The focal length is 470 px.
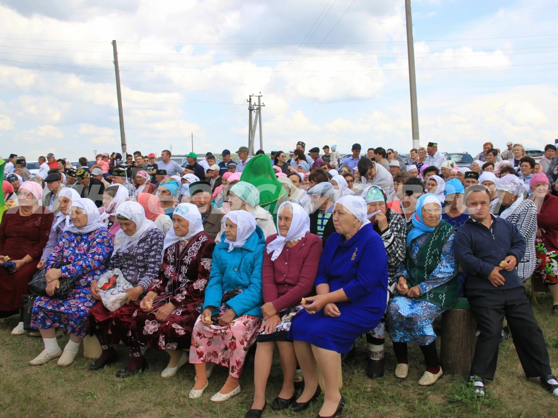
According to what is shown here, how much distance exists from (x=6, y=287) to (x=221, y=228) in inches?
112

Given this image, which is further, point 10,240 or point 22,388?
point 10,240

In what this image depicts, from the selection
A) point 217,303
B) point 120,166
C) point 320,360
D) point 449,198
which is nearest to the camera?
point 320,360

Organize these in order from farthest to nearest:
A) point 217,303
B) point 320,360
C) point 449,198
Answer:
point 449,198 → point 217,303 → point 320,360

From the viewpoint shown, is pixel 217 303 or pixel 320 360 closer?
pixel 320 360

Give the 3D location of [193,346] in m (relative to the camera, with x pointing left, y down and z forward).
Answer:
(0.73, 1.17, 3.96)

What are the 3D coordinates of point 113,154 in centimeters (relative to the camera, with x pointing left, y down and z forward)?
(647, -213, 1844)

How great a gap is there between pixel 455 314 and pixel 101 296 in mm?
3225

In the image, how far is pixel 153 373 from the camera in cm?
432

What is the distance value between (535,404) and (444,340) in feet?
2.52

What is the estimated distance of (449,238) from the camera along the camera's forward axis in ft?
12.6

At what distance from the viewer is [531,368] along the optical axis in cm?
364

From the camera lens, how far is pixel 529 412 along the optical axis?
3.26 m

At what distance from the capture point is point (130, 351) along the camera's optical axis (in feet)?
14.3

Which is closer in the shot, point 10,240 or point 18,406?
point 18,406

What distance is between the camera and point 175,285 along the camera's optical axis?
443cm

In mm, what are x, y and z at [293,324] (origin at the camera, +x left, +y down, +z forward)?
(-108, 886, 3577)

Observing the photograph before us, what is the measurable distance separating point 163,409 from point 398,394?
183cm

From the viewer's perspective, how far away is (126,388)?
4.07m

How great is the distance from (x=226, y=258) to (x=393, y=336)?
156 cm

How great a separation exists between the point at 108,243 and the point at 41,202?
1777mm

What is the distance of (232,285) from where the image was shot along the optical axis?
4106 millimetres

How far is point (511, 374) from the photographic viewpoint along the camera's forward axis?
380 centimetres
